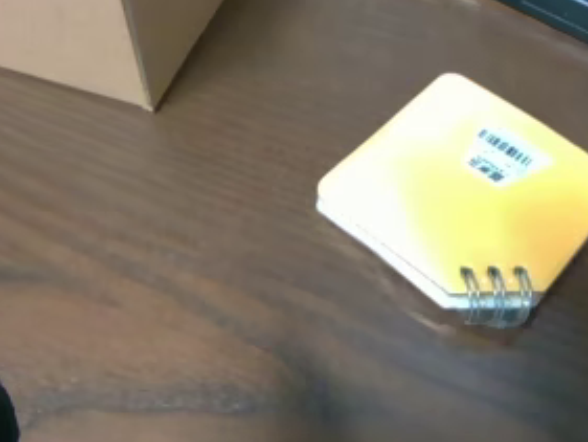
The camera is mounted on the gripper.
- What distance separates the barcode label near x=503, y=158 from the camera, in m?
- I'd estimate 0.238m.
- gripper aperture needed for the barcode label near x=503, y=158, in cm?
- Close to 2.1cm.
